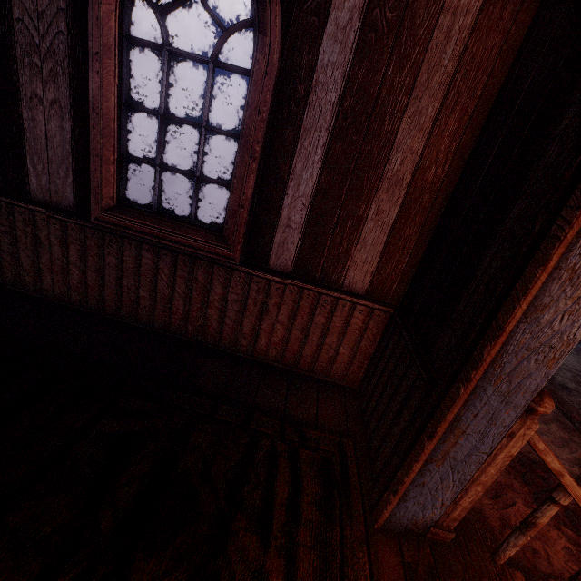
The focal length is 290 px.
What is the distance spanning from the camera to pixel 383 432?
1870mm

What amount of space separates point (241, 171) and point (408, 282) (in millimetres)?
1487

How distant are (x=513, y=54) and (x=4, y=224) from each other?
3.81 meters

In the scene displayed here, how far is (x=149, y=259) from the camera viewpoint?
2375mm

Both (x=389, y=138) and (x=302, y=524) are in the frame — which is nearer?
(x=302, y=524)

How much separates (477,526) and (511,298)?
1.54 meters

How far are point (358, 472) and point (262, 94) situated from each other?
2.47m

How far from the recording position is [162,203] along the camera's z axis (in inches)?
234

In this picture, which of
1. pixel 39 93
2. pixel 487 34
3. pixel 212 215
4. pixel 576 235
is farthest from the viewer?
pixel 212 215

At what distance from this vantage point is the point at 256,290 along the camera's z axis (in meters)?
2.38

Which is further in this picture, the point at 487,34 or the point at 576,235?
the point at 487,34

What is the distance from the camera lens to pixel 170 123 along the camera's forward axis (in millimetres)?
5398

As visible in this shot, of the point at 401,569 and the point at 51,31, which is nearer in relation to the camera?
the point at 401,569

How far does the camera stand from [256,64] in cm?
178

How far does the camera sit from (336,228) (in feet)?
7.06

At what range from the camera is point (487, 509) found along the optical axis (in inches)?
115

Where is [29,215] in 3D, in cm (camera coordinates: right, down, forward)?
(-211, -61, 235)

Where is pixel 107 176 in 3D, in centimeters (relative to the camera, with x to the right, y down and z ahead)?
(-134, -84, 213)

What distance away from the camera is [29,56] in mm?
1952

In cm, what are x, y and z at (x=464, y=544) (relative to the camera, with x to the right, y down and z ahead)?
(96, 140, 161)

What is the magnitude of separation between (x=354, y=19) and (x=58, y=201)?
247 cm

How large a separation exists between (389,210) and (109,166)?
205 centimetres

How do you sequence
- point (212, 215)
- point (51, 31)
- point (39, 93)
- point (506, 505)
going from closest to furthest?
point (51, 31)
point (39, 93)
point (506, 505)
point (212, 215)
